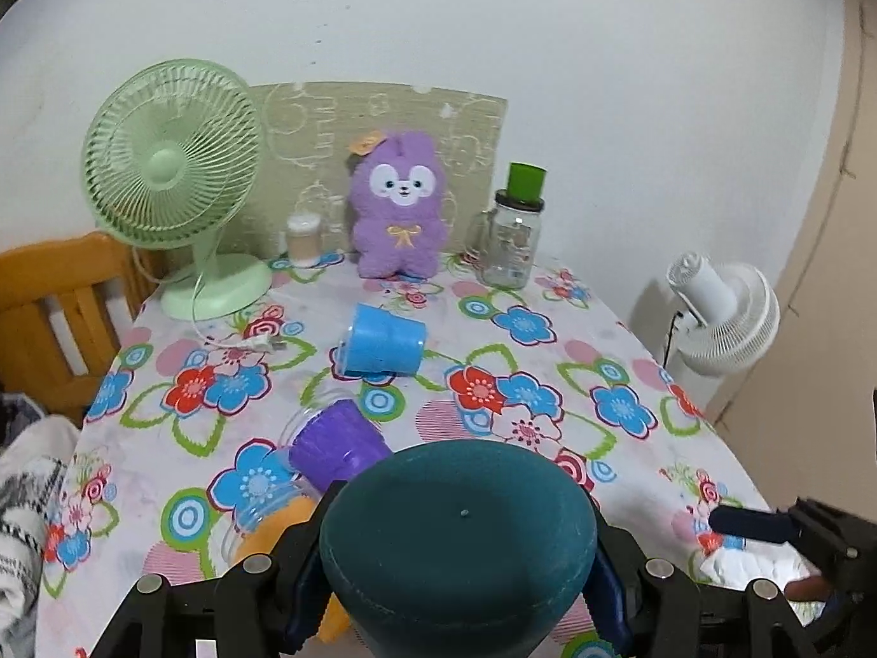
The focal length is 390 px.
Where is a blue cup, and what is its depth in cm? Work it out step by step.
Position in the image: (385, 347)
Opposite edges: (344, 337), (421, 359)
Span in the image = √((421 − 344)² + (359 − 337)²) = 80 px
True span ≈ 7.6 cm
Distance from the camera = focal length × true span ÷ span in the image = 390 × 7.6 ÷ 80 = 37.0 cm
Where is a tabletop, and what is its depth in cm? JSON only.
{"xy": [617, 350], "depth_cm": 50.0}
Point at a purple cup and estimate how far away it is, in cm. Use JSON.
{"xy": [340, 448], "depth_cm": 24.5}
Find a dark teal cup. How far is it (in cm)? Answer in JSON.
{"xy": [459, 553], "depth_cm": 7.5}
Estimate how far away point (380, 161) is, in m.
0.475
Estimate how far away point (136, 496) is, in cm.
23.8
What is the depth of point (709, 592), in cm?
6.7
